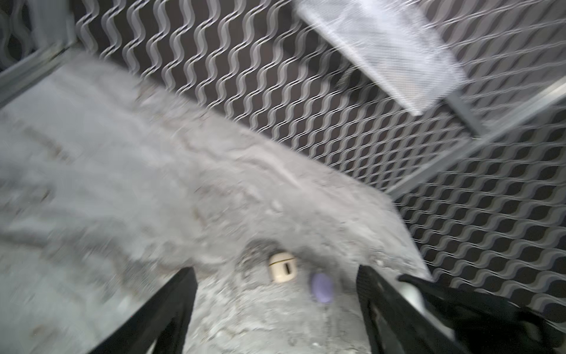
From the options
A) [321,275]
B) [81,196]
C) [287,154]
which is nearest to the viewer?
[81,196]

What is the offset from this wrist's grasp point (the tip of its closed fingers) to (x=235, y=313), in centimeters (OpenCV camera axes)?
(-6.2, 15.5, 20.0)

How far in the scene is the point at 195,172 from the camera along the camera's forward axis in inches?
15.57

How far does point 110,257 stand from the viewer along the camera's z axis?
0.252m

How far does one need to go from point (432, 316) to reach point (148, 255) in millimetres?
344

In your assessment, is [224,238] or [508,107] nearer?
[224,238]

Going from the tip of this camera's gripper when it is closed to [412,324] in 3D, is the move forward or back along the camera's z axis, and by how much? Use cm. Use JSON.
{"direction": "back", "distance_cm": 3.3}

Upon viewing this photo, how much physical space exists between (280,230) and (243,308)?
0.160 meters

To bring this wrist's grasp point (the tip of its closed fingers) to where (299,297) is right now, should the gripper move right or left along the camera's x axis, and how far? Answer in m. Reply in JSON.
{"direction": "right", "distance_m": 0.040}

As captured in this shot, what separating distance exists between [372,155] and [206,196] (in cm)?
65.6

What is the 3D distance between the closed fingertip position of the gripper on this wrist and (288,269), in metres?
0.296

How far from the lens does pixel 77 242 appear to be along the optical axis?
0.796ft

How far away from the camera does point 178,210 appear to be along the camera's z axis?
33.4 centimetres

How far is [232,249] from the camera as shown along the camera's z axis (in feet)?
1.140

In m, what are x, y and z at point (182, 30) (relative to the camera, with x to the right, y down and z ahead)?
(-0.213, -0.281, 0.441)

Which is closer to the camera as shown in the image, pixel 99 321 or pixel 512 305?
pixel 512 305

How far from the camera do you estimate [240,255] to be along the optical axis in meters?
0.351

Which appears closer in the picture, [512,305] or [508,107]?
[512,305]

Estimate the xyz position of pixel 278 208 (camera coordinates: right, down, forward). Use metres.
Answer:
(0.001, 0.094, 0.469)

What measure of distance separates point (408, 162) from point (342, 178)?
0.322 metres

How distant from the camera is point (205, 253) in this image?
31.9 cm

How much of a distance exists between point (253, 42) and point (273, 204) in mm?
363

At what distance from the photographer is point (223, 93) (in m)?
0.549

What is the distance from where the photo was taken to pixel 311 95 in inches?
22.93

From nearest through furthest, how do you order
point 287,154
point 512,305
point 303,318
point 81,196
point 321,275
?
point 512,305 → point 81,196 → point 303,318 → point 321,275 → point 287,154

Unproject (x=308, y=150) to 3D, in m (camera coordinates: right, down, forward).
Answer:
(0.111, -0.052, 0.726)

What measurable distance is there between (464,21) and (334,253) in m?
0.626
